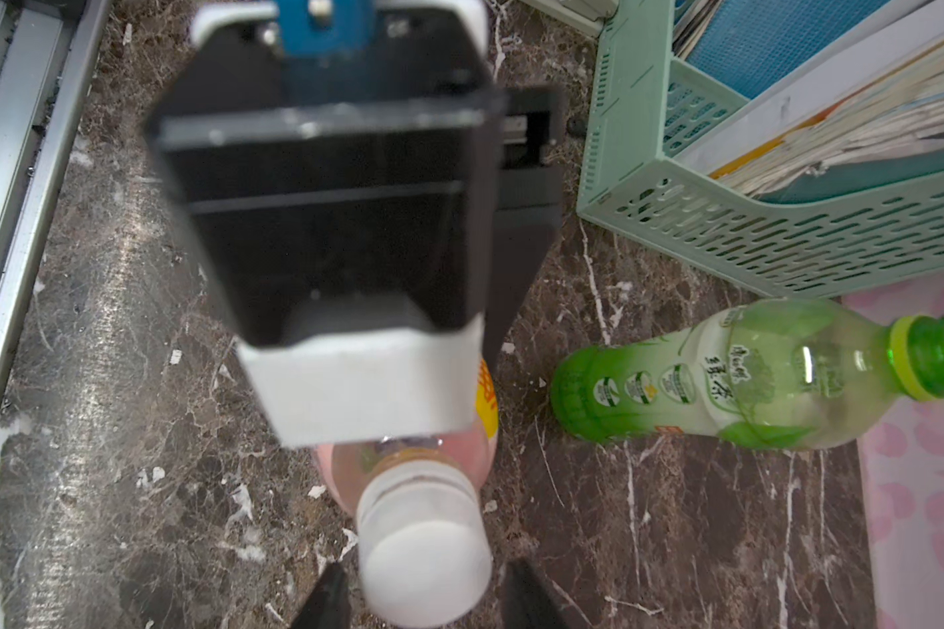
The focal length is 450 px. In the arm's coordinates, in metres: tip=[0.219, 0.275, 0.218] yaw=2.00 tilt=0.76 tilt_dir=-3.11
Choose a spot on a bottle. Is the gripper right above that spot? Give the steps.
Bottle: at (786, 374)
Going straight down, the gripper lands at: (427, 587)
Gap right in the image ≈ 0.172 m
Gap up in the image ≈ 0.056 m
Image right, in the arm's axes = (cos(yaw), sin(yaw)) = (cos(2.00), sin(2.00)) = (-0.416, 0.909)
Image up, in the arm's axes = (-sin(yaw), cos(yaw)) = (-0.909, -0.416)
Move = gap right × image right + gap up × image up = 0.172 × (-0.416, 0.909) + 0.056 × (-0.909, -0.416) = (-0.122, 0.133) m
Goal = tip + move = (0.219, 0.275) + (-0.122, 0.133) = (0.097, 0.408) m
Distance to move = √((-0.122)² + 0.133²) = 0.180 m
Lined up (within 0.02 m)? 0.180 ≥ 0.02, so no
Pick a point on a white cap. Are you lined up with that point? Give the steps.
White cap: at (423, 538)
Going straight down, the gripper lands at: (427, 587)
Gap right in the image ≈ -0.003 m
Gap up in the image ≈ 0.010 m
Image right, in the arm's axes = (cos(yaw), sin(yaw)) = (cos(2.00), sin(2.00)) = (-0.416, 0.909)
Image up, in the arm's axes = (-sin(yaw), cos(yaw)) = (-0.909, -0.416)
Move = gap right × image right + gap up × image up = -0.003 × (-0.416, 0.909) + 0.010 × (-0.909, -0.416) = (-0.008, -0.007) m
Goal = tip + move = (0.219, 0.275) + (-0.008, -0.007) = (0.211, 0.268) m
Distance to move = √((-0.008)² + (-0.007)²) = 0.011 m
Lined up (within 0.02 m)? 0.011 < 0.02, so yes
